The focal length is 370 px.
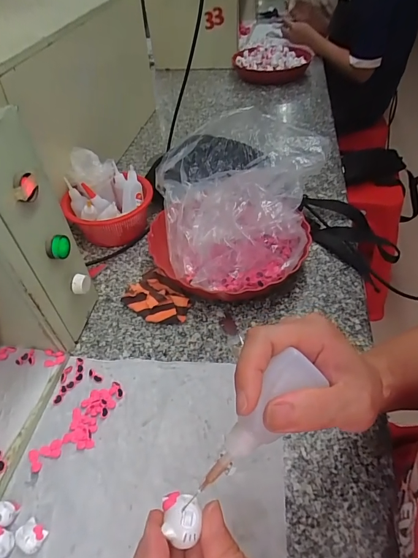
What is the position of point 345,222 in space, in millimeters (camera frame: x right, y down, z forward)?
(243, -101, 652)

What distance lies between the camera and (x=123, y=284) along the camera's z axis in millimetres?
577

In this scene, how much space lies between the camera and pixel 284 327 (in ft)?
0.689

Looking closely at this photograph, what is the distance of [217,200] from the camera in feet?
1.871

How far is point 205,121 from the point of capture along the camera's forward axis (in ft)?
3.248

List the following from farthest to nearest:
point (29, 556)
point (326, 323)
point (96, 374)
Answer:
point (96, 374), point (29, 556), point (326, 323)

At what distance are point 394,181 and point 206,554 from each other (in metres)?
1.267

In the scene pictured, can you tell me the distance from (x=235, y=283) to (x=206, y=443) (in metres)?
0.211

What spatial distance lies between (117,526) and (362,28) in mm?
1522

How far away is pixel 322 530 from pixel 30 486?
293mm

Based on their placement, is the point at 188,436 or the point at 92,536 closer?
the point at 92,536

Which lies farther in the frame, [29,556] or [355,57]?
[355,57]

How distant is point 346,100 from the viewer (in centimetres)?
124.4

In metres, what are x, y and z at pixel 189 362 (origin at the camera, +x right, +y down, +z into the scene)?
(-0.025, 0.106, 0.468)

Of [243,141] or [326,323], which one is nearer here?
[326,323]

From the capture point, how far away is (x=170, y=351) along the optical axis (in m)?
0.487

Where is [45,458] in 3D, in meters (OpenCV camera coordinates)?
(-0.178, 0.194, 0.398)

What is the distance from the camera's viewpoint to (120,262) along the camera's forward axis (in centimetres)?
61.2

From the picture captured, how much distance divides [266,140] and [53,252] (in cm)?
44.0

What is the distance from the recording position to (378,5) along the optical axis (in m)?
1.202

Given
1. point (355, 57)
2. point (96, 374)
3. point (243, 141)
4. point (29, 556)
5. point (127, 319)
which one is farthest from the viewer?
point (355, 57)

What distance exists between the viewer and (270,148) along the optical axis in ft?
2.162

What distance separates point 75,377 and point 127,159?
0.562 meters
